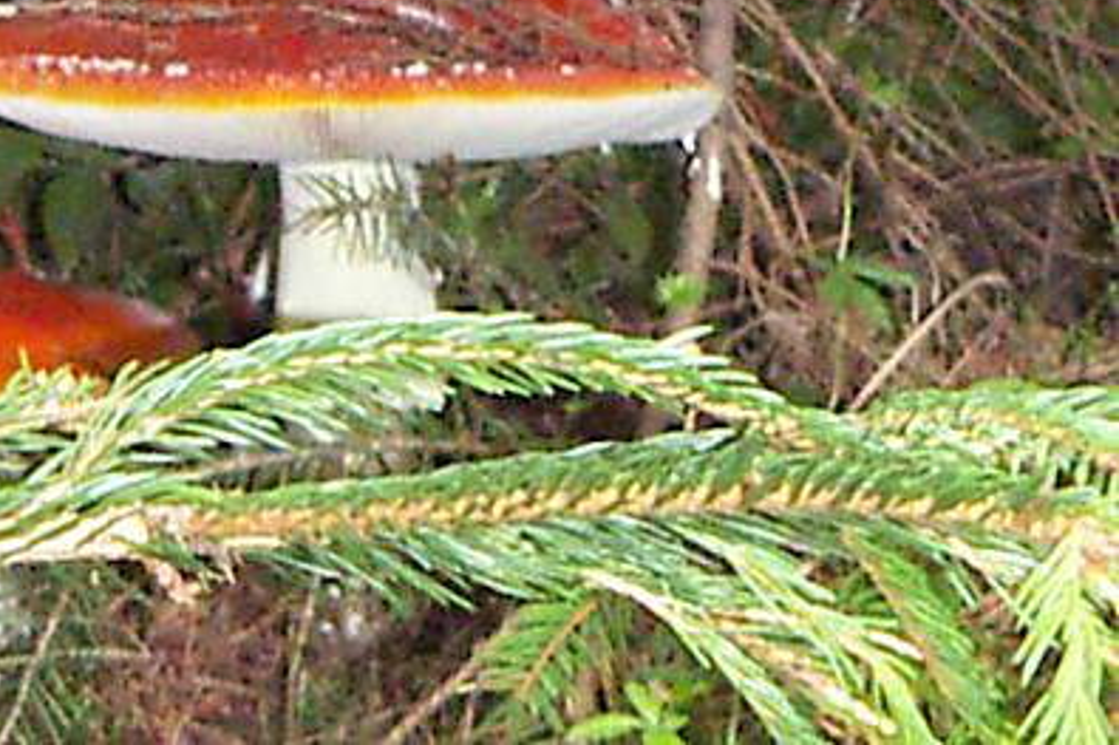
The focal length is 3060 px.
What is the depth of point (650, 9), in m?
0.554
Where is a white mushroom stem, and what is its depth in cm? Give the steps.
Position in the image: (347, 245)
Edge pixels: (324, 162), (364, 315)
Span in pixels = √((364 − 324)² + (315 − 162)²) = 158 px
Physical span ≈ 3.1 cm
Depth = focal length × physical span ÷ span in pixels = 3060 × 3.1 ÷ 158 = 60.0 cm
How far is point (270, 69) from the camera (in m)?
0.536
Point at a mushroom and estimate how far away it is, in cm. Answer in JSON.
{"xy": [338, 89], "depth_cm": 53.3}
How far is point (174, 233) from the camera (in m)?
0.725
